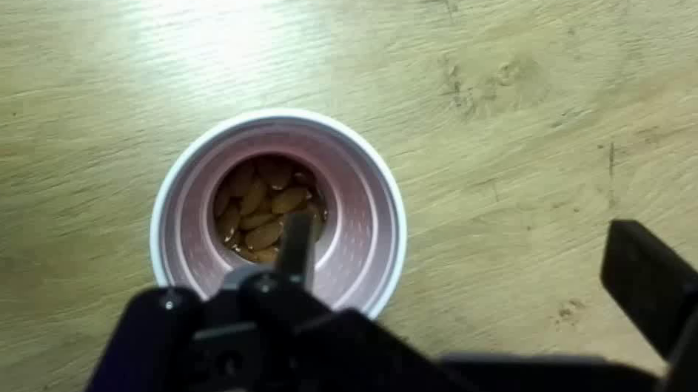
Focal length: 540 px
> What's the distance from my viewpoint to pixel (x=455, y=207)? No need to be exact. Write numbers in words.
thirty-four centimetres
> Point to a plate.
no plate in view
